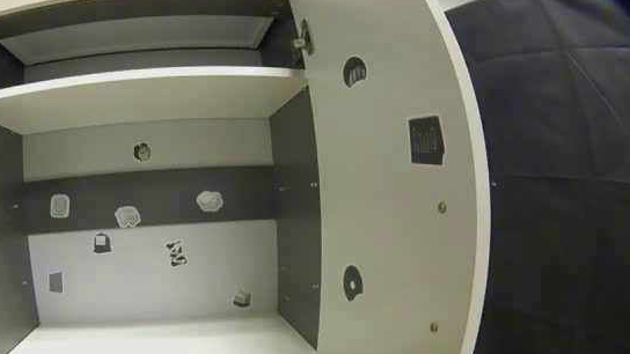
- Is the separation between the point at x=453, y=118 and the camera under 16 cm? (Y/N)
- N.
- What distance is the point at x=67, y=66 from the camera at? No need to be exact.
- 64 cm.
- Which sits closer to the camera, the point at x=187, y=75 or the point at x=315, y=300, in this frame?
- The point at x=187, y=75.
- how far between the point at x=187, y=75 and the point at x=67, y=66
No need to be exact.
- 40 cm.
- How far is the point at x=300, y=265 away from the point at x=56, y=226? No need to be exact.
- 49 cm.
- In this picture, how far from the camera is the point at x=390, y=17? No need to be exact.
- 31 cm.
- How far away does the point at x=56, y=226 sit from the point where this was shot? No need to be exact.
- 60 cm.
